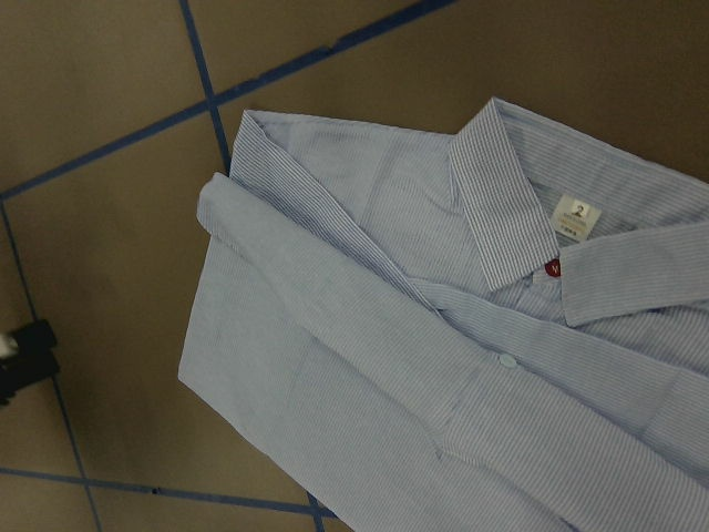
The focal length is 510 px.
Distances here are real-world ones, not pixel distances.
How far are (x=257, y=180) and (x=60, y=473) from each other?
0.56 meters

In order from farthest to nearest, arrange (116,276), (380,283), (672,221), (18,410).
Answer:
(18,410) > (116,276) > (380,283) > (672,221)

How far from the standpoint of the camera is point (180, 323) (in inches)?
20.91

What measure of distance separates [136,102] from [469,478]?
17.88 inches

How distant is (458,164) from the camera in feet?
1.16

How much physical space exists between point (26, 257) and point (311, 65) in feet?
1.57

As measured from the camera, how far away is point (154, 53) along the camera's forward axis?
47.6cm

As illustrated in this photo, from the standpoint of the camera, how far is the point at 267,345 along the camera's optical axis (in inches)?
18.36

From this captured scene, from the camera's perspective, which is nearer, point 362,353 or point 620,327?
point 620,327

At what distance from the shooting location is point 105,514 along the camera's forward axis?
677 mm

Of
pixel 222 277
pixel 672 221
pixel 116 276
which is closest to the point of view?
pixel 672 221

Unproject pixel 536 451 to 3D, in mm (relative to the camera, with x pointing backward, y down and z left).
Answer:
(-348, 127, -123)

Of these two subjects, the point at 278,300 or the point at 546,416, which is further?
the point at 278,300

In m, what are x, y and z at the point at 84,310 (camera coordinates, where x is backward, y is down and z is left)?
(-0.608, 0.055, 0.322)

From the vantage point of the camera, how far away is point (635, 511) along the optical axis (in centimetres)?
32.0

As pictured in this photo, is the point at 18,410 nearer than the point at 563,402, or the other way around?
the point at 563,402

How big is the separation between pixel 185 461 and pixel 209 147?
13.62 inches

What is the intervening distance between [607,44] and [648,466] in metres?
0.26

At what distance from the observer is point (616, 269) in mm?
324

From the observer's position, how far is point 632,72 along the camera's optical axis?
301 mm

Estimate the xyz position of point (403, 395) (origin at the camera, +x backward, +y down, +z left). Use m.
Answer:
(-0.407, 0.104, -0.038)

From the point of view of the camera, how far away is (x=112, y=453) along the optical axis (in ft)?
2.09

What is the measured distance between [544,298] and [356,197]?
15.7 cm
